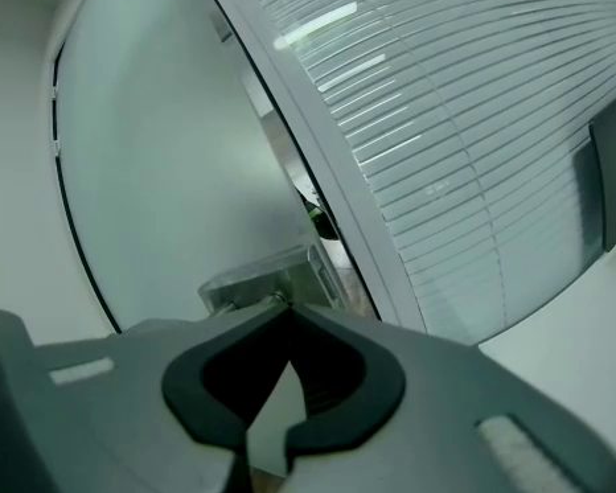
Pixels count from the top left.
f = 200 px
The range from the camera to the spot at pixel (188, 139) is 0.28 meters.
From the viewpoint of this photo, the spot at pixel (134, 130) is 0.29 meters away.
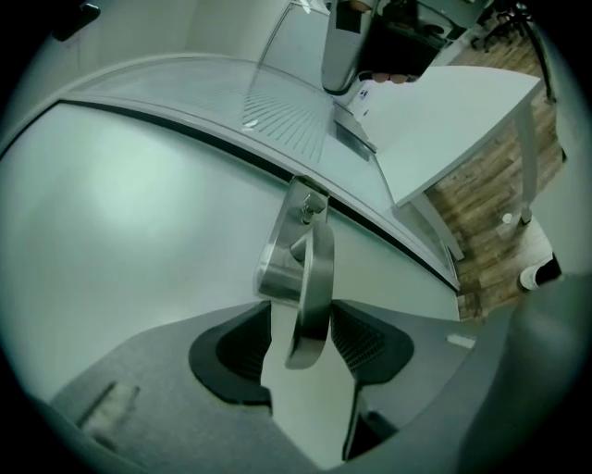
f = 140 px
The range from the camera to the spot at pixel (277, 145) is 0.22 meters.
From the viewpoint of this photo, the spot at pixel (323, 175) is 0.24 meters away.
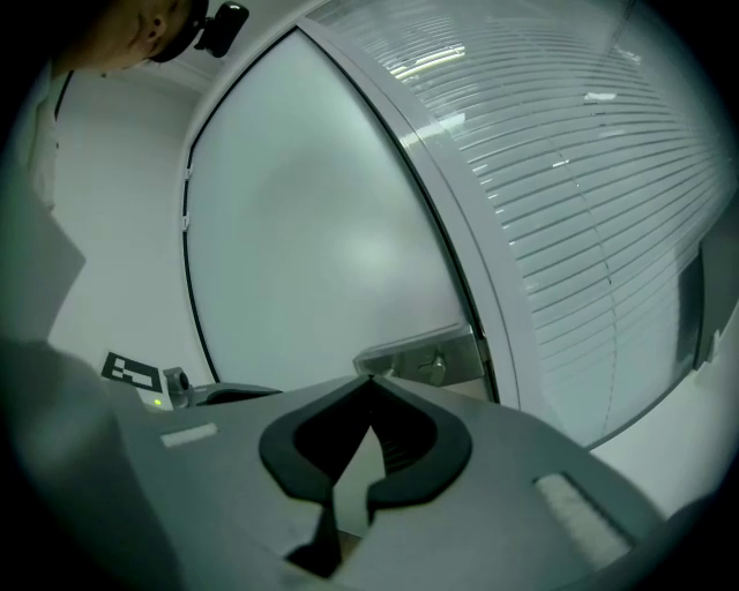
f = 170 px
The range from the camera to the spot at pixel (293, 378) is 0.33 meters.
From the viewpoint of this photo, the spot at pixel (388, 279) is 0.24 meters away.
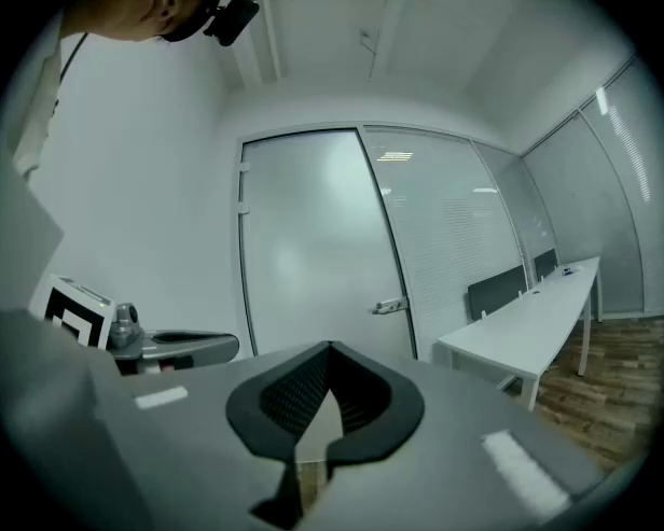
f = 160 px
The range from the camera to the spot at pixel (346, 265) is 0.86 meters.
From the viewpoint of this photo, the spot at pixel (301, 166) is 0.94 meters away.
